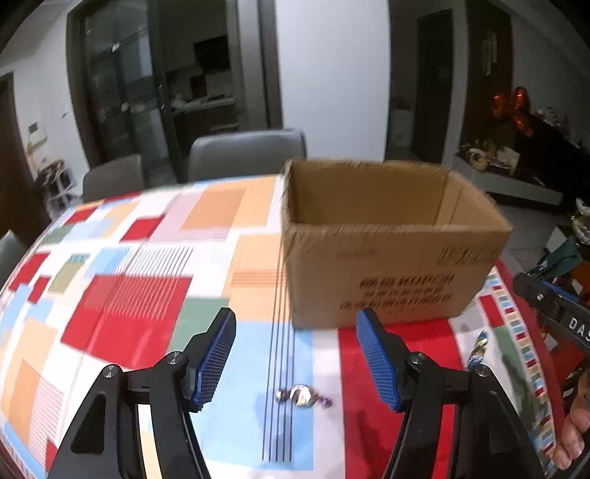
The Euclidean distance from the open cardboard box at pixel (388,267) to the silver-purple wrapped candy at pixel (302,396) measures 14.7 centimetres.
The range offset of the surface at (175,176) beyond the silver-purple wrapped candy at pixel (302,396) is 133.8 centimetres.
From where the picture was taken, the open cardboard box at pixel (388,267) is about 19.3 centimetres away.
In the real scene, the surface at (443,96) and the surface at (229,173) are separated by 269.6 centimetres, point to point.
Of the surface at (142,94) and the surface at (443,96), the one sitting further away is the surface at (443,96).
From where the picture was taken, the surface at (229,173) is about 67.5 centimetres away.
